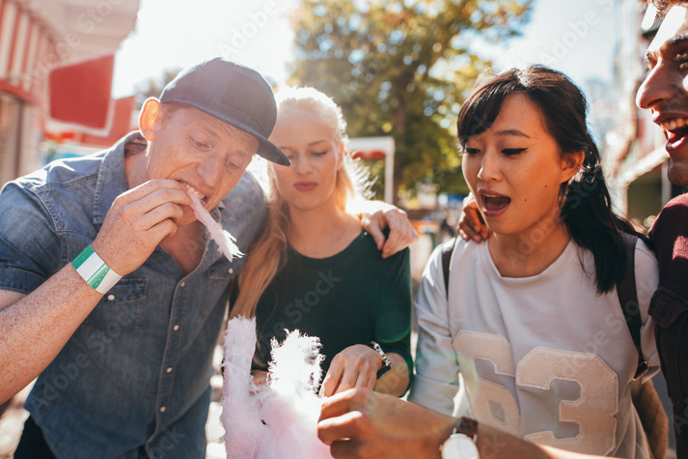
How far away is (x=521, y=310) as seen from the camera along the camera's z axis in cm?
173

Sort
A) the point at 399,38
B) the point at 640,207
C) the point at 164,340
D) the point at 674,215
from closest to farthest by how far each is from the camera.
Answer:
the point at 674,215 < the point at 164,340 < the point at 399,38 < the point at 640,207

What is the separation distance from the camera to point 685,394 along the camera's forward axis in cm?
132

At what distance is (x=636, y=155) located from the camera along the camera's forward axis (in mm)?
15858

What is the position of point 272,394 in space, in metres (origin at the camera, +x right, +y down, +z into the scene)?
(-0.22, 0.50, 1.33)

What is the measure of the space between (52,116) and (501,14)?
12500 millimetres

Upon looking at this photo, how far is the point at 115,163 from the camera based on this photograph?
1.79 m

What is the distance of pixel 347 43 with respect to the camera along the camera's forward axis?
13.1 meters

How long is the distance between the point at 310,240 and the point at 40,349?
1.21 metres

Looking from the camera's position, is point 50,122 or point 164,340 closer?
point 164,340

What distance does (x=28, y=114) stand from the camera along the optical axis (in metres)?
5.83

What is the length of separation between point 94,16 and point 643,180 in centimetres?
1822

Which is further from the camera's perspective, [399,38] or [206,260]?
[399,38]

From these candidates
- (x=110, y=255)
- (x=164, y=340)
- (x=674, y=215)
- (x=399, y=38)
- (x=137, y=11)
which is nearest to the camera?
(x=110, y=255)

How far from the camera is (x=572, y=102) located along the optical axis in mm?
1736

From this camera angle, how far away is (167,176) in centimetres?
157

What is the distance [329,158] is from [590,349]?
136 cm

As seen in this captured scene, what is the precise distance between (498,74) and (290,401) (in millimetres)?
1486

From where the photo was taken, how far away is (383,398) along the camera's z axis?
1176 millimetres

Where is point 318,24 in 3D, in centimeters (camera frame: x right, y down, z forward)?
(-84, -665, 1323)

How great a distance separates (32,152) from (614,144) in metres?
23.9

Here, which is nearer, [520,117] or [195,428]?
[520,117]

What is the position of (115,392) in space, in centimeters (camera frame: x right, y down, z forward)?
(-99, 69, 184)
